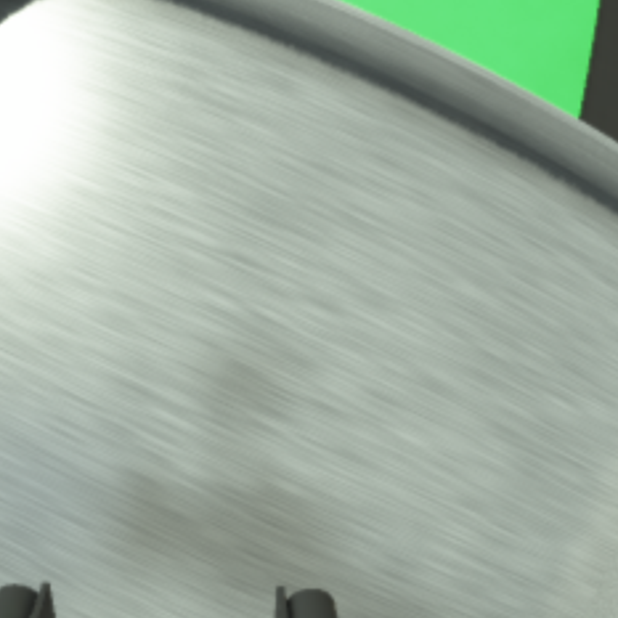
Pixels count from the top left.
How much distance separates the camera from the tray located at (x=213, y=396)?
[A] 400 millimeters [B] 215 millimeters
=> [B] 215 millimeters
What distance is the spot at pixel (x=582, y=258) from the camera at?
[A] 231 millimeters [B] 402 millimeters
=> [A] 231 millimeters
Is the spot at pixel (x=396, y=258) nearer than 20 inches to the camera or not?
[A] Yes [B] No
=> [A] Yes
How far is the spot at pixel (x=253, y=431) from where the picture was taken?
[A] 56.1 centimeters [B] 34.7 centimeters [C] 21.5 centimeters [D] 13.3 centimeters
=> [C] 21.5 centimeters
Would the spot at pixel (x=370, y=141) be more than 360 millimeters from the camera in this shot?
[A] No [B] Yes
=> [A] No
